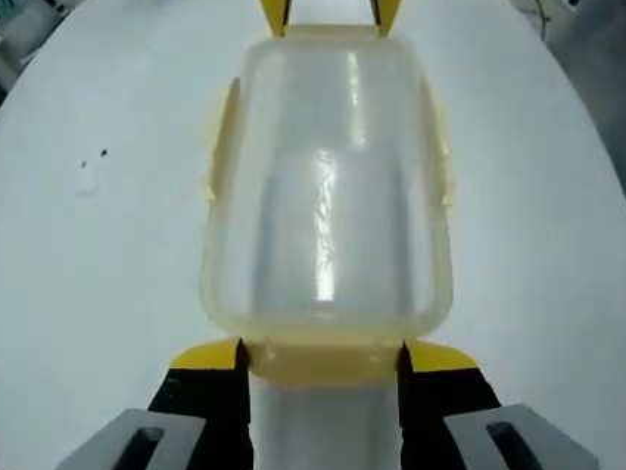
depth check: the point at (x=186, y=36) beyond the point at (x=383, y=156)? (Y/N) -> Y
Range to the point at (x=533, y=199)? -> ~22.4 centimetres
Looking at this photo, what's the depth of the point at (x=588, y=167)? -> ~22.4 centimetres
How far is the point at (x=516, y=293) from me, looking through this camera? -> ~20.2 centimetres
